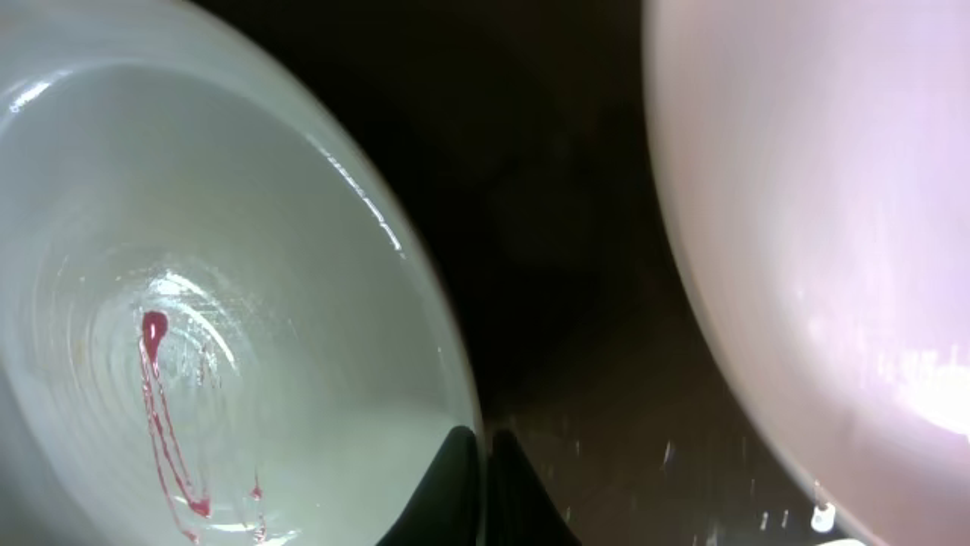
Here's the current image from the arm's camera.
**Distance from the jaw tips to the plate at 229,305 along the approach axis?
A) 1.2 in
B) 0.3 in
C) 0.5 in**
A

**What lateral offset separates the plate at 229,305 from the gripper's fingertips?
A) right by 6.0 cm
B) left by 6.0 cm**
B

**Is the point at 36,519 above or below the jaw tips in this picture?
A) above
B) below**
B

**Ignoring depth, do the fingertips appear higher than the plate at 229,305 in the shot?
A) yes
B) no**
B

